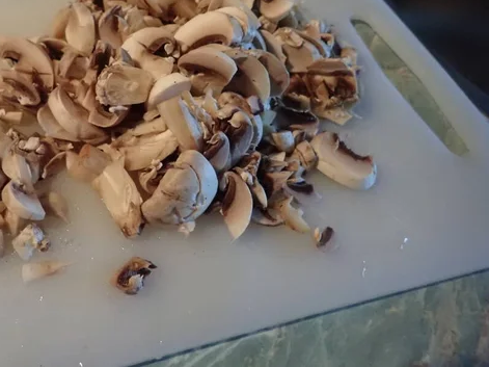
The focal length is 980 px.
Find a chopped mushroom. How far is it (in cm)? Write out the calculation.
Location: (133, 276)
Endpoints: (117, 288), (150, 261)
Span in the image = sqrt((150 - 117)^2 + (288 - 261)^2) = 43 px
True span ≈ 1.9 cm
Distance from the camera = focal length * true span / span in the image = 980 * 1.9 / 43 = 43.3 cm
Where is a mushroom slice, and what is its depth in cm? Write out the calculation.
Location: (120, 198)
Endpoints: (107, 165), (136, 235)
Span in the image = sqrt((136 - 107)^2 + (235 - 165)^2) = 76 px
True span ≈ 3.6 cm
Distance from the camera = focal length * true span / span in the image = 980 * 3.6 / 76 = 46.4 cm
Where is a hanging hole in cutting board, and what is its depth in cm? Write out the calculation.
Location: (410, 87)
Endpoints: (354, 19), (463, 154)
Span in the image = sqrt((463 - 354)^2 + (154 - 19)^2) = 174 px
True span ≈ 10.0 cm
Distance from the camera = focal length * true span / span in the image = 980 * 10.0 / 174 = 56.3 cm
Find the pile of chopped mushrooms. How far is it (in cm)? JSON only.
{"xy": [146, 119], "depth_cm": 48.2}
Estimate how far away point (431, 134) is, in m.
0.54
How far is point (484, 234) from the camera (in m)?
0.49
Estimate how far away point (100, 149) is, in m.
0.48
